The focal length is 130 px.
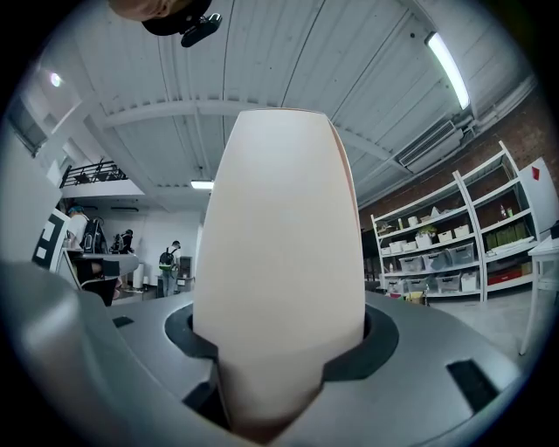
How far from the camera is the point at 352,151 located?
212.6 centimetres

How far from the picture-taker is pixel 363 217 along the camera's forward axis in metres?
3.830

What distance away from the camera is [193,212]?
3.897m

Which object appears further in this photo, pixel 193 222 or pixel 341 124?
pixel 193 222

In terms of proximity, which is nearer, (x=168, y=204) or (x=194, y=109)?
(x=194, y=109)

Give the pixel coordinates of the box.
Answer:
(280, 236)

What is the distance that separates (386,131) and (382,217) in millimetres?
1791

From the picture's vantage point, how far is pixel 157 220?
3353 millimetres

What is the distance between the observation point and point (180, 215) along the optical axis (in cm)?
370.1

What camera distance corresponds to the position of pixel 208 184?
85.61 inches

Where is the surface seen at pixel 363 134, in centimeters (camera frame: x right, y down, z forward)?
(139.7, -141.7, 173.2)

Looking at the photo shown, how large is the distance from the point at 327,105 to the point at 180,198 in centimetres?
413.2

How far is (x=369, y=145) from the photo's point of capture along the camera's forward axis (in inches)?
72.95

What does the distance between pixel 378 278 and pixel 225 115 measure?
480.6 centimetres

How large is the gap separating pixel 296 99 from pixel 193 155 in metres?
1.929

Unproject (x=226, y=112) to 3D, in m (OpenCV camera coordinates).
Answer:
(-0.622, -1.270, 1.240)

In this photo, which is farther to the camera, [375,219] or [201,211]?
[201,211]

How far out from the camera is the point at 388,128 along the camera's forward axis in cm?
154.3
